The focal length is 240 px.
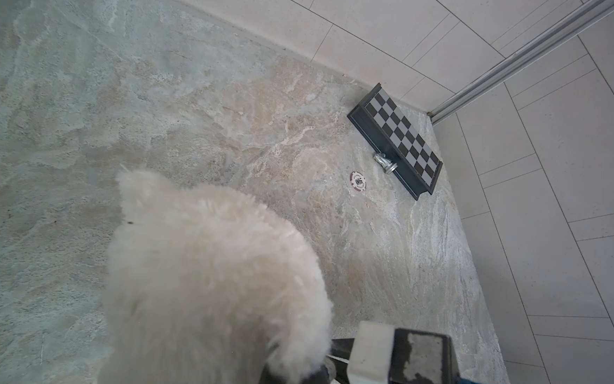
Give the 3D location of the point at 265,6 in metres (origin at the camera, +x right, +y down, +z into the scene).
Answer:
(-0.082, -0.331, 0.457)

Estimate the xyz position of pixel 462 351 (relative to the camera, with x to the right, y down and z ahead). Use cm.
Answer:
(31.2, 30.0, 48.2)

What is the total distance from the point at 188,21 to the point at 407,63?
0.50 meters

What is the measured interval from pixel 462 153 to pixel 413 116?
184 millimetres

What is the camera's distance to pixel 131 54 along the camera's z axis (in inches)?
12.91

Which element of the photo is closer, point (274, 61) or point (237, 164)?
point (237, 164)

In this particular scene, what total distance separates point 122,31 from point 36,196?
0.25 m

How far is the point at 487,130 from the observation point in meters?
0.68

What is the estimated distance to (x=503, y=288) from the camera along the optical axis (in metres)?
0.61

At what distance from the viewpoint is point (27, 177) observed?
0.23m

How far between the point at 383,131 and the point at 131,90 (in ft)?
1.51

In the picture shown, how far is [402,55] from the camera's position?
59.6 cm

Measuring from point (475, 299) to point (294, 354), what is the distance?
0.66m

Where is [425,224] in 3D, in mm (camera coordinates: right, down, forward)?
(271, 71, 560)

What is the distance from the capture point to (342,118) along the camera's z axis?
20.88 inches

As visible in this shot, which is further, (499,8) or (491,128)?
(491,128)

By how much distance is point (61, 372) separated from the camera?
0.19 metres

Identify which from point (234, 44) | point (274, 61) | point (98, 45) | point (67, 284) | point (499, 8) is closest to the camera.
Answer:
point (67, 284)

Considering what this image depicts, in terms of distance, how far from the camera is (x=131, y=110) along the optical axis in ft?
0.99

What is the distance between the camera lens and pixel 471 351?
496 mm

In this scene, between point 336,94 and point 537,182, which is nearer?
point 336,94

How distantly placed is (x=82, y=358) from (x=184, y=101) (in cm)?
31.0

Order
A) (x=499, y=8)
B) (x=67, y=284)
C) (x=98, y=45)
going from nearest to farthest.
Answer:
(x=67, y=284)
(x=98, y=45)
(x=499, y=8)
